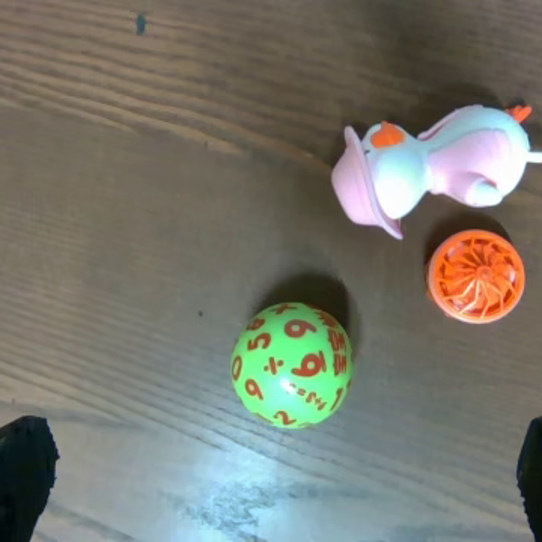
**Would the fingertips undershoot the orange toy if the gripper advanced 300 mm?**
No.

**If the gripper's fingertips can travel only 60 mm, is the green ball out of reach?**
Yes.

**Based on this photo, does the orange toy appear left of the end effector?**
No.

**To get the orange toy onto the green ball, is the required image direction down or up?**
Down.

